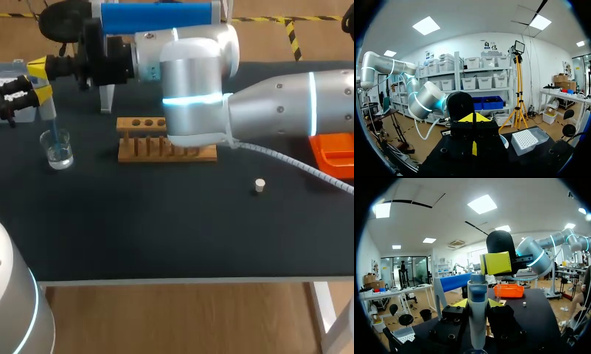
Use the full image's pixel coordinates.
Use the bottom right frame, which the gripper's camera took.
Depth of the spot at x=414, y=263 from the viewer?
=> 422.6 cm
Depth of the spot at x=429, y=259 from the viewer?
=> 519.1 cm
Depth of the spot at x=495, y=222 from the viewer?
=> 246.0 cm
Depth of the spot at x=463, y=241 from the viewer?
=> 421.9 cm
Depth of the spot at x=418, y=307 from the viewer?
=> 176.3 cm
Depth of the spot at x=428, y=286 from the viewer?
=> 151.1 cm
